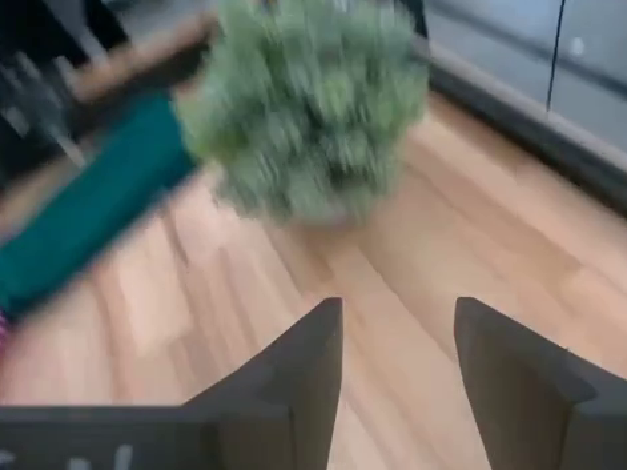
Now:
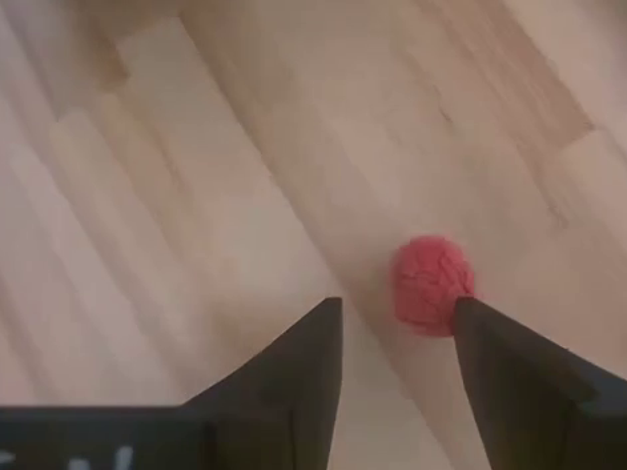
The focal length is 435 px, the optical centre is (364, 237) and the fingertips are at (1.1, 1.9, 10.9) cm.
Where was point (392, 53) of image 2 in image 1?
[461, 247]
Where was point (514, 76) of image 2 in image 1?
[530, 247]
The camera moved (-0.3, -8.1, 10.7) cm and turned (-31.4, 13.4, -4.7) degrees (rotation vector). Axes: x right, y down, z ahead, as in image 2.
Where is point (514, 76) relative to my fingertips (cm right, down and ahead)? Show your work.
Match in image 1: (530, 247)
Lens distortion: small
With the camera's turn undone = (530, 247) rotated by (31.4, -13.4, 4.7) degrees = (443, 4)
Parallax in y = 4 - 76 = -72 px
Pixels from centre = 4 - 237 = -233 px
Depth = (focal length · move down - pixels from centre · move ahead) / parallax = (435 · (-8.1) - (-233) · 10.7) / (-72) = (-3523.5 - (-2493.1)) / (-72) = -1030.4 / (-72) = 14.3 cm
Right of the camera = (x - centre x) · depth / focal length = (514 - 364) · 14.3 / 435 = 4.9 cm
Down from the camera = (y - centre y) · depth / focal length = (76 - 237) · 14.3 / 435 = -5.3 cm
Offset = (right, down, depth) - fingertips = (4.9, -5.3, 14.3) - (1.1, 1.9, 10.9) = (3.8, -7.2, 3.4) cm
Would closing now pinch that exact spot? no
